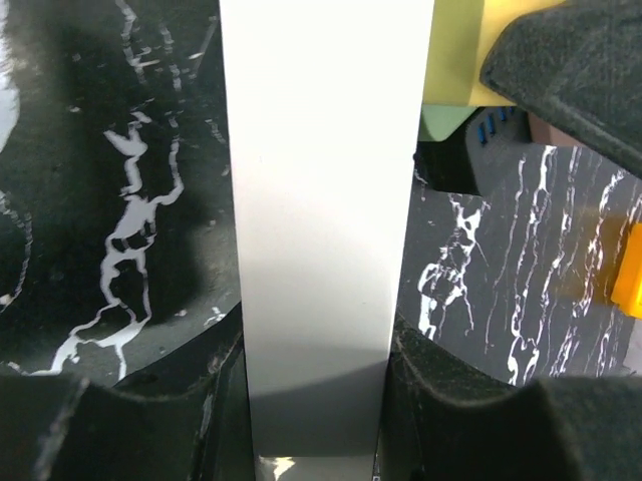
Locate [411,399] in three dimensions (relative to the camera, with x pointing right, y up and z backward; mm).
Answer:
(17, -29, -79)

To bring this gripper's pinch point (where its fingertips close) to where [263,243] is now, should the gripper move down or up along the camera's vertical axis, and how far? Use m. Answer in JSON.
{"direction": "up", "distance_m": 0.019}

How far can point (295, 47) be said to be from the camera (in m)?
0.07

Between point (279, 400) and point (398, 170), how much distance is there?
0.188ft

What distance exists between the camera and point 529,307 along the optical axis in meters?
0.39

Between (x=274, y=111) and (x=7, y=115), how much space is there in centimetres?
10.6

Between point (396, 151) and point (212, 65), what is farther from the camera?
point (212, 65)

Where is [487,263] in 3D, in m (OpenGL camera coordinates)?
(0.125, -0.017, -0.325)

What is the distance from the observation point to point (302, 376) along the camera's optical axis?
94mm

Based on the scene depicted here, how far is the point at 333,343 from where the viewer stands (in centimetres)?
9.1

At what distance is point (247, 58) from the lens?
68mm

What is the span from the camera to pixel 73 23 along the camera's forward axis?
0.14 m

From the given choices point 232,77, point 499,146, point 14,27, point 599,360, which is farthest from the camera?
point 599,360

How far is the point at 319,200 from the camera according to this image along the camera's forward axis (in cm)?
7.7

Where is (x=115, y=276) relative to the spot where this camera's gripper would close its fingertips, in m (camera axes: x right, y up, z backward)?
(-0.075, 0.006, -0.011)

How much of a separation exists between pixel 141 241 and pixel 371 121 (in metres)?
0.12

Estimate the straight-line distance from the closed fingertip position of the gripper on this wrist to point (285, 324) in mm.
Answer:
61

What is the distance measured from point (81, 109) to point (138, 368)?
0.10 meters

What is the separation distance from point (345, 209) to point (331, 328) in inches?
1.03

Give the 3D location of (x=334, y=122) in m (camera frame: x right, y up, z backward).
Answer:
(0.002, 0.019, -0.071)

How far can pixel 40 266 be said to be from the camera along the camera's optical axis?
0.14 meters

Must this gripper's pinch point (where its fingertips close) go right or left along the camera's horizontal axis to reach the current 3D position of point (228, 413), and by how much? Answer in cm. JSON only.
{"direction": "left", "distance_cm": 1.7}

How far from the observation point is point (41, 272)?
0.14 metres

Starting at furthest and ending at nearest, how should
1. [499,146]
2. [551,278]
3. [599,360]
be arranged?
[599,360] > [551,278] > [499,146]

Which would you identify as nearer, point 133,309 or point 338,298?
point 338,298

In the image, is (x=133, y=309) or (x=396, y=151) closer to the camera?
(x=396, y=151)
